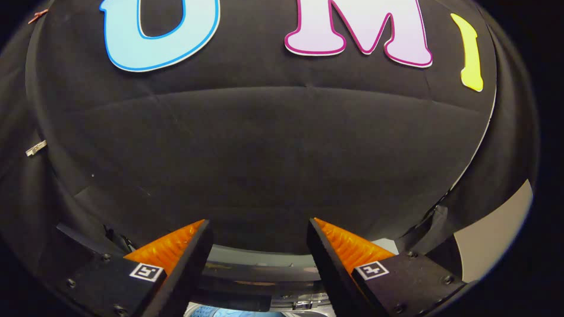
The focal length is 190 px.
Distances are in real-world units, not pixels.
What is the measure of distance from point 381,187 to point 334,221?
0.188m

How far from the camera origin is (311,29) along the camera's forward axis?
265mm

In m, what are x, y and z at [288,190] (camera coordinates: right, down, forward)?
(0.017, 0.088, 0.466)

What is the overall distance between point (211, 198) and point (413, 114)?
0.553 metres

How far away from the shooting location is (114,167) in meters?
0.407

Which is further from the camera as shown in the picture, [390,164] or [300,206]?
[300,206]

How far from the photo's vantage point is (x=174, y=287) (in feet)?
0.196

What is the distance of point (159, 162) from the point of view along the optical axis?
0.398m

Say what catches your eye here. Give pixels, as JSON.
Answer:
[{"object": "pale panel", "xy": [494, 232]}, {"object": "small clip", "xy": [35, 149]}]

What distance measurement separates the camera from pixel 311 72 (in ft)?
1.029

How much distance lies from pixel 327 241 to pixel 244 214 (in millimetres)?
440

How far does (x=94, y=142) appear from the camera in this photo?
0.352 m

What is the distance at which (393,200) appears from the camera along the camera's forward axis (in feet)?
1.736

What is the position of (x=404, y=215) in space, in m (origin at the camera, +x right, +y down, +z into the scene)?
(0.466, 0.246, 0.599)

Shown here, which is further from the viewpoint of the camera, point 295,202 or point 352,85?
point 295,202

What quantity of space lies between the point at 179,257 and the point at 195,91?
323 millimetres

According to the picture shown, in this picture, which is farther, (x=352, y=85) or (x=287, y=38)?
(x=352, y=85)

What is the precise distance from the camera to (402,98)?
0.344 m
